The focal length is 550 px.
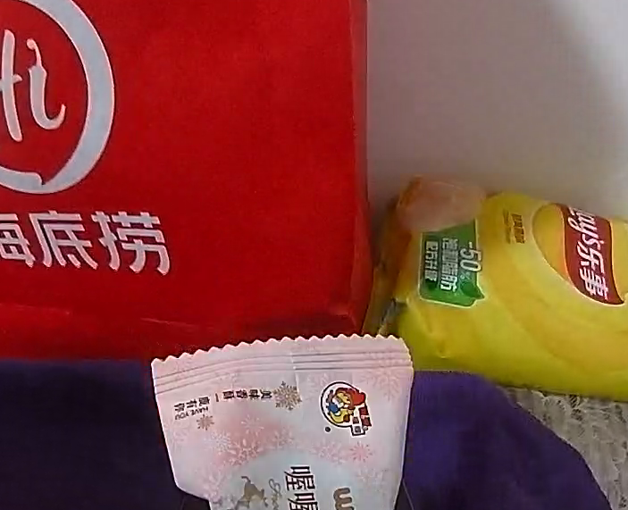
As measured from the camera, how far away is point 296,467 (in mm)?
90

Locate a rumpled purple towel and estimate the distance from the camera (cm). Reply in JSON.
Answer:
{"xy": [0, 451], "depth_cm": 21.2}

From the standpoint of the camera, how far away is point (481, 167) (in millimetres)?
289

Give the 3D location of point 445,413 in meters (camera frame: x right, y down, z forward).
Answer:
(0.049, 0.058, 0.194)

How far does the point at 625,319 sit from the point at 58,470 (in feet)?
0.86

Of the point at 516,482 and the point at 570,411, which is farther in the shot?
the point at 570,411

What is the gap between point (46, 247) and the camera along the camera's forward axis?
199 millimetres

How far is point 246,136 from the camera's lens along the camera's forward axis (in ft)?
0.52

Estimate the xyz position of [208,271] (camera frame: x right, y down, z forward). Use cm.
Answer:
(-3.7, 0.6, 19.3)

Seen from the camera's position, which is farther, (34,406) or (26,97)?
(34,406)

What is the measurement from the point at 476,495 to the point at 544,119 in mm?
194

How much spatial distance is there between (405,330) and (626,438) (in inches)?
4.56

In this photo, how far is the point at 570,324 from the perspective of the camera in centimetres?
21.9

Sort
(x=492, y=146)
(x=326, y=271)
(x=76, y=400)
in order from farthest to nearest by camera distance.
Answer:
(x=492, y=146), (x=76, y=400), (x=326, y=271)

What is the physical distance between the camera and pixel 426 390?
0.654 ft

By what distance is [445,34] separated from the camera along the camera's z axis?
24.7cm

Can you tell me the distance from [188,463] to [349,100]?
10.2cm

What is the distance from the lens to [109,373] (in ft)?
0.70
